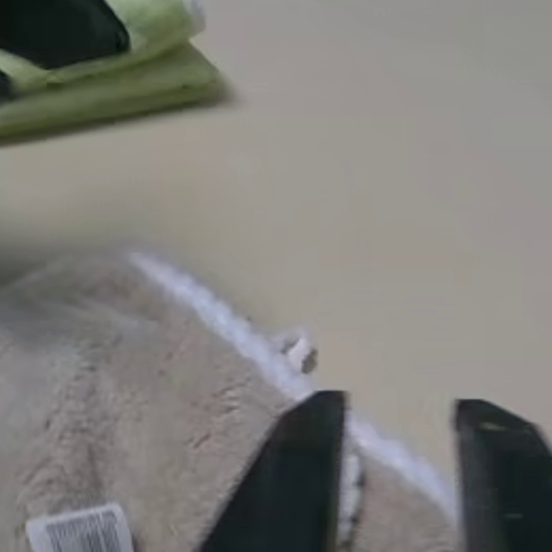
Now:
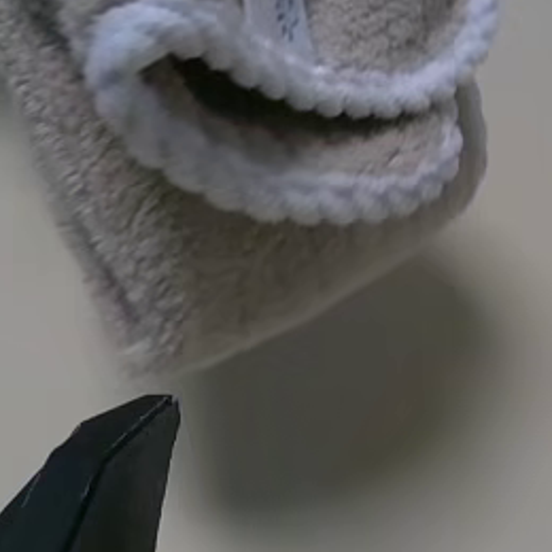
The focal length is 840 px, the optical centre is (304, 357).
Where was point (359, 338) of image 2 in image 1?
hidden
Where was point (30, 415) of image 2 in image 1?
out of view
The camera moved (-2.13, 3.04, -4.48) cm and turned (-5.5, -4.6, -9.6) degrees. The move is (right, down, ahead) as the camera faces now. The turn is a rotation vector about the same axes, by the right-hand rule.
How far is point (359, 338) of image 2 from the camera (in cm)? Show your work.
Match in image 1: hidden, so can't triangulate
Depth by eye ≈ 28.5 cm
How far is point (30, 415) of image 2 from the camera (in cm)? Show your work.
Match in image 1: out of view, so can't triangulate
Depth by eye ≈ 24.3 cm
